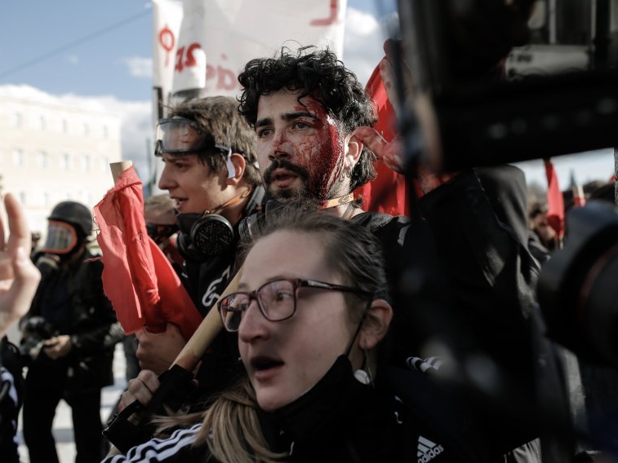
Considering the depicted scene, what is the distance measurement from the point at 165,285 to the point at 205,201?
0.67m

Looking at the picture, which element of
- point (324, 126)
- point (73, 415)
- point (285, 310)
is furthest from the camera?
point (73, 415)

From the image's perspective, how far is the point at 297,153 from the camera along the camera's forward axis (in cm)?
216

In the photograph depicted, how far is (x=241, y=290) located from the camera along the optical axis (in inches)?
60.1

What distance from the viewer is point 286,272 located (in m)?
1.50

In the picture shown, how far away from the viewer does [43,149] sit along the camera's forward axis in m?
45.6

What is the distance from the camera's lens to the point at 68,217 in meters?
4.75

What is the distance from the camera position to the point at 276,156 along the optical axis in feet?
7.06

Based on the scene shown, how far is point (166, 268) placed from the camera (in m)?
2.28

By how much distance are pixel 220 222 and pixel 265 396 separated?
1214mm

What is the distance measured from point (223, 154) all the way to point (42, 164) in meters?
46.9

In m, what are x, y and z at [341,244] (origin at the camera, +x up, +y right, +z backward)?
(-0.03, 0.08, -1.62)

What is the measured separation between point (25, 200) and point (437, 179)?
1844 inches

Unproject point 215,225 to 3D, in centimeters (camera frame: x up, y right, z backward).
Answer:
(2, -37, -250)

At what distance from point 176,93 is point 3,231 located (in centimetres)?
286

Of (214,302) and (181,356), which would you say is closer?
(181,356)

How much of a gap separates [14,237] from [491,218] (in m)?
1.00

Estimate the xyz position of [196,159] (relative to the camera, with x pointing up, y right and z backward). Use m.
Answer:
(0.32, -0.51, -2.85)

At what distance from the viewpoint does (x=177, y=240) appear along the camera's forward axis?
107 inches

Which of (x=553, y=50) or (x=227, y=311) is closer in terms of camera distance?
(x=553, y=50)

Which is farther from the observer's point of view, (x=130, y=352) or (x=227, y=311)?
(x=130, y=352)

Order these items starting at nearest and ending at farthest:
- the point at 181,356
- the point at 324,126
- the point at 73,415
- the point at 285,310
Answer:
the point at 285,310 < the point at 181,356 < the point at 324,126 < the point at 73,415

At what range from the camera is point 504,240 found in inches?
51.3
